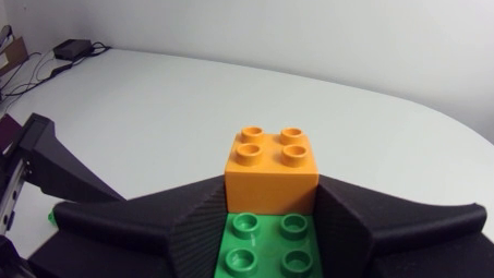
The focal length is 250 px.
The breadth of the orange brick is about 32 mm.
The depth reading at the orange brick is 86 mm.
